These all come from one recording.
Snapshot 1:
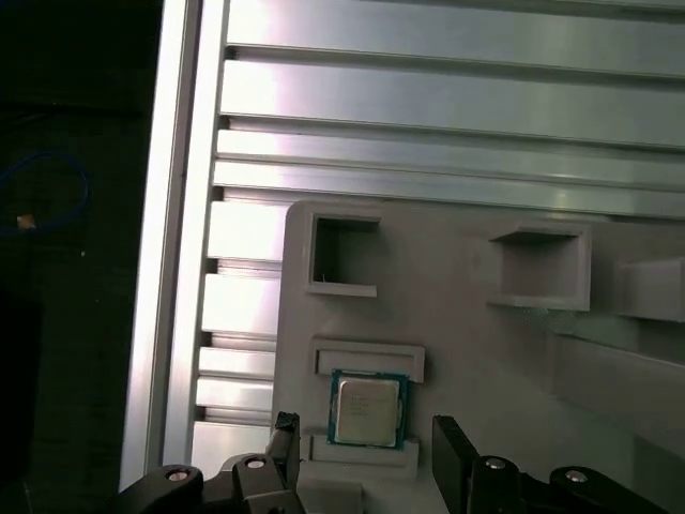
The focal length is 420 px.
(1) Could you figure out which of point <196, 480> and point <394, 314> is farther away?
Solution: point <394, 314>
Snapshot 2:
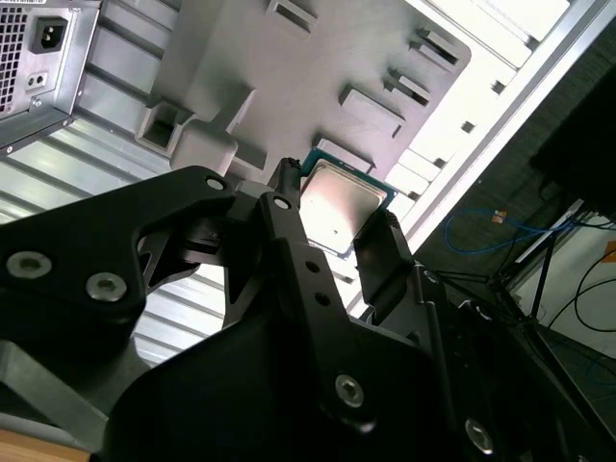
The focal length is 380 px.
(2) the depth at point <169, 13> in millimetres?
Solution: 296
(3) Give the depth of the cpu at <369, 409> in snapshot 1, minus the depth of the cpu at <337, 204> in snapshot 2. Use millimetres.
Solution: 63
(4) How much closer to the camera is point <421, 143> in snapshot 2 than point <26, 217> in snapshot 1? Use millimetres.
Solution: 745
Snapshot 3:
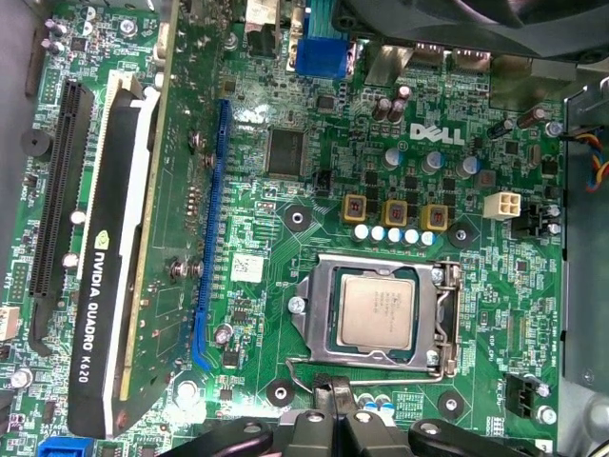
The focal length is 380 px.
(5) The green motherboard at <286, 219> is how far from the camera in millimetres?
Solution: 167
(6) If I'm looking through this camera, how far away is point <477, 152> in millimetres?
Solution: 178
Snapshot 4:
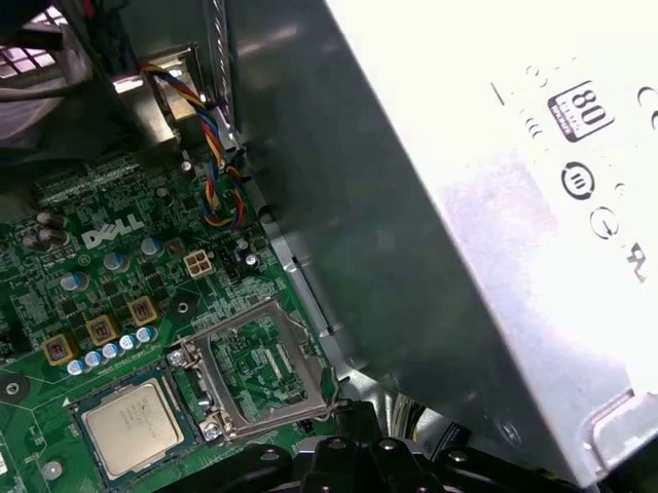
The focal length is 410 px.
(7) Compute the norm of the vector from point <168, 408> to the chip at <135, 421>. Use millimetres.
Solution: 14
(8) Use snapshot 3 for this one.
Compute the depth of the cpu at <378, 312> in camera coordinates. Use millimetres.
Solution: 161
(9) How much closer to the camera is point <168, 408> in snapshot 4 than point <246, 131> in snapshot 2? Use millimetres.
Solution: 160
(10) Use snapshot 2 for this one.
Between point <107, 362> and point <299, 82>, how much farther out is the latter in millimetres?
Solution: 251
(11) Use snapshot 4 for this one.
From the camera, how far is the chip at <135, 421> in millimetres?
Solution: 172
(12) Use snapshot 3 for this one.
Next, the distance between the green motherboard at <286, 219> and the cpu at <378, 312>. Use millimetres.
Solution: 57
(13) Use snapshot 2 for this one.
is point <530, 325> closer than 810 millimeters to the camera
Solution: No
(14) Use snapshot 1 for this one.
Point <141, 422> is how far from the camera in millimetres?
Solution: 227
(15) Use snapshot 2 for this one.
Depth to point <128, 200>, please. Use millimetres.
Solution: 86
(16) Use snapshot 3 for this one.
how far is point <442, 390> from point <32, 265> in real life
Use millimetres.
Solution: 179
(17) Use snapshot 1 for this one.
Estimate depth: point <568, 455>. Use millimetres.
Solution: 220
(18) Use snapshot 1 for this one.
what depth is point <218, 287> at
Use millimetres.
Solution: 231
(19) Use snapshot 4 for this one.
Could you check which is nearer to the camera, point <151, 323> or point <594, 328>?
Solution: point <594, 328>
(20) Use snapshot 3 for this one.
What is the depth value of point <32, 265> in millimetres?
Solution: 148
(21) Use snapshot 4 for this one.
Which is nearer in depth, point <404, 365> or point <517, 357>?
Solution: point <517, 357>
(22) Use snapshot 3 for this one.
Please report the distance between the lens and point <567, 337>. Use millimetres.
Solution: 178
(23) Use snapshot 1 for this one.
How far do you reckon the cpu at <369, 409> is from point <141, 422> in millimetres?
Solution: 124
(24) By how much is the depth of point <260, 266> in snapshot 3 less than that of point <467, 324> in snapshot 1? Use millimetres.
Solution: 58
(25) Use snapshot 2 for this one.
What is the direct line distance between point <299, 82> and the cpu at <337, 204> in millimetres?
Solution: 206
